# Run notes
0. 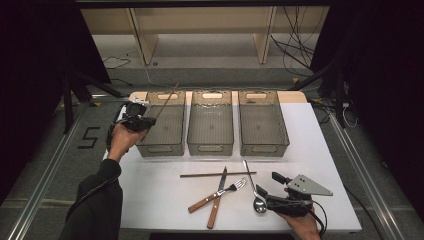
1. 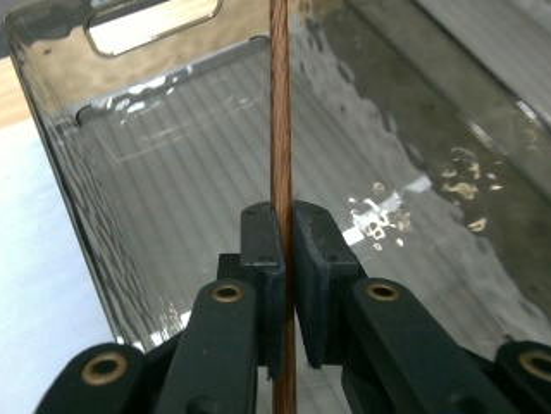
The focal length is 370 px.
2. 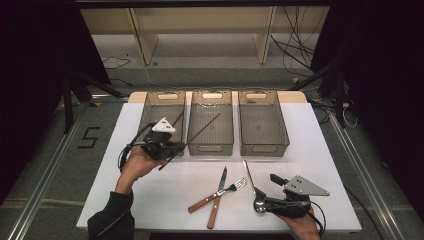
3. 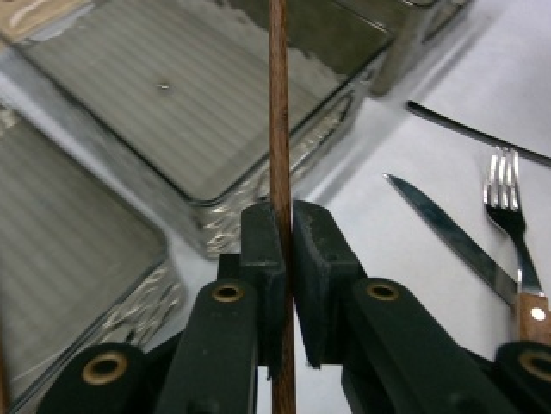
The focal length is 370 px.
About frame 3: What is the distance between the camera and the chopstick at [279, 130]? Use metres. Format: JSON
{"value_m": 0.097}

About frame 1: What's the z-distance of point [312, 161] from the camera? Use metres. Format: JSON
{"value_m": 0.229}

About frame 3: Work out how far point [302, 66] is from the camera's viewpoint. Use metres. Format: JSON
{"value_m": 0.275}

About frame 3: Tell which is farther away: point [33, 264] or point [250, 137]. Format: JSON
{"value": "point [250, 137]"}

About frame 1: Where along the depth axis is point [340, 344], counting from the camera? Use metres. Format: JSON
{"value_m": 0.076}

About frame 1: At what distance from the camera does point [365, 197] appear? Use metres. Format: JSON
{"value_m": 0.219}

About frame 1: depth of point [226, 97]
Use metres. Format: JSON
{"value_m": 0.250}

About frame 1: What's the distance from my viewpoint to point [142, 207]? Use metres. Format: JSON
{"value_m": 0.214}

